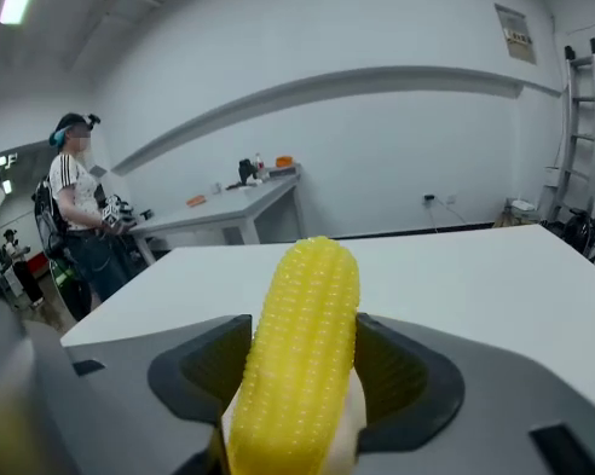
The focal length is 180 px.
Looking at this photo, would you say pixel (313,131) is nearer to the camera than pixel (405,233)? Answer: yes
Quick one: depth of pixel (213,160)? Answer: about 166 centimeters
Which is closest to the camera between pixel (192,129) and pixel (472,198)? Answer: pixel (472,198)
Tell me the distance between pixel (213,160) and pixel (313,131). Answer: about 103 centimeters
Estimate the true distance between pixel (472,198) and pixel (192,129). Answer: about 284 centimeters
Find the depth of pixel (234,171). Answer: about 167 centimeters
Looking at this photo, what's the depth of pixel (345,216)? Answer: about 167 centimeters
